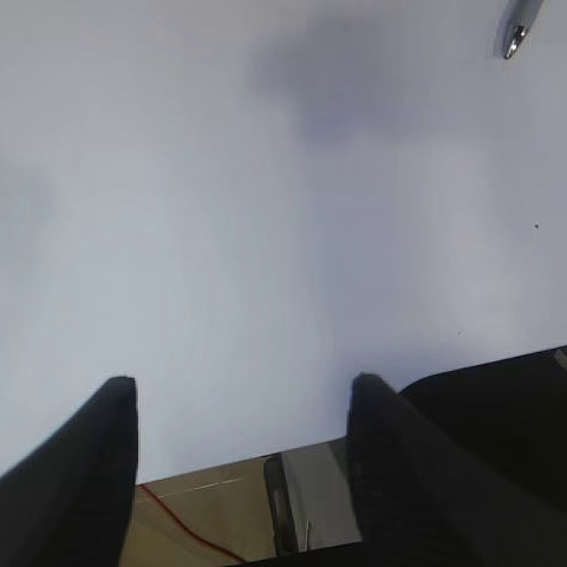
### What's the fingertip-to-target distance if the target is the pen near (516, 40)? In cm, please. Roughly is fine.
Looks like 28 centimeters.

